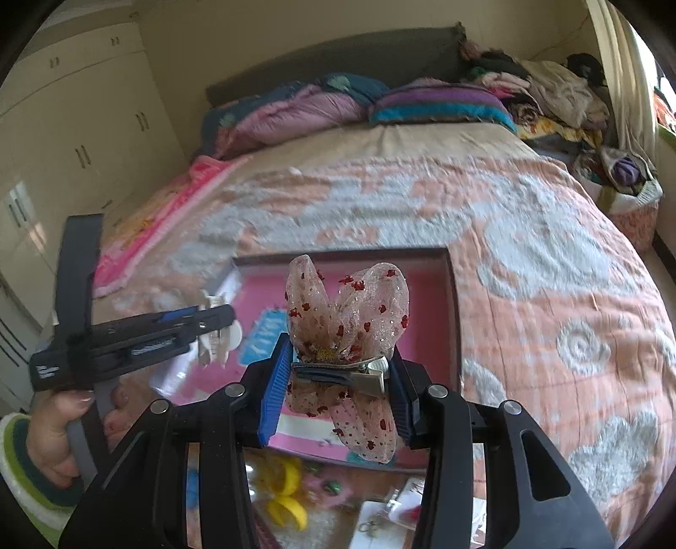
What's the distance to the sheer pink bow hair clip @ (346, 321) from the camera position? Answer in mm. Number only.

113

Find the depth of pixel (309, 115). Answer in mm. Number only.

1062

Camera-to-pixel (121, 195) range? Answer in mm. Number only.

1681

